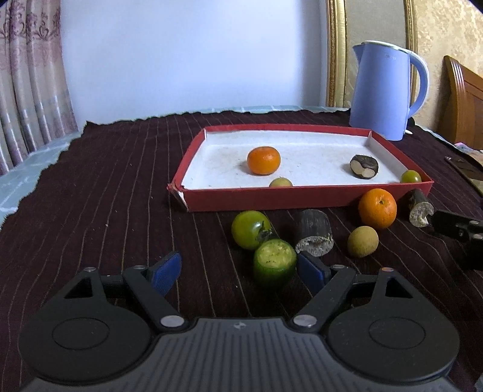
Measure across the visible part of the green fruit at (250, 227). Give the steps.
Actual span ≈ 3.4 cm
Opposite edges: (236, 243), (264, 214)
Span in pixels = √((264 - 236)² + (243 - 214)²) = 40 px
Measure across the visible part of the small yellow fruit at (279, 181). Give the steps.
Actual span ≈ 2.2 cm
Opposite edges: (271, 182), (291, 181)
Span in pixels = √((291 - 271)² + (182 - 181)²) = 20 px
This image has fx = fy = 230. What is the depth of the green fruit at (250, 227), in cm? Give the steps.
Distance from the camera = focal length × actual span / span in pixels = 230 × 3.4 / 40 = 19.6 cm
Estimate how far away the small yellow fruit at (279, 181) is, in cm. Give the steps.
Distance from the camera = focal length × actual span / span in pixels = 230 × 2.2 / 20 = 25.3 cm
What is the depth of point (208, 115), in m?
0.584
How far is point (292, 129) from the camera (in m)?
0.369
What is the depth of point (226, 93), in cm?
86.3
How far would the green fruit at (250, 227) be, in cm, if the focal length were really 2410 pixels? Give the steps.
Distance from the camera = focal length × actual span / span in pixels = 2410 × 3.4 / 40 = 204.8 cm
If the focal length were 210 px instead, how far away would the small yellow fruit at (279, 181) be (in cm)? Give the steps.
Distance from the camera = focal length × actual span / span in pixels = 210 × 2.2 / 20 = 23.1 cm
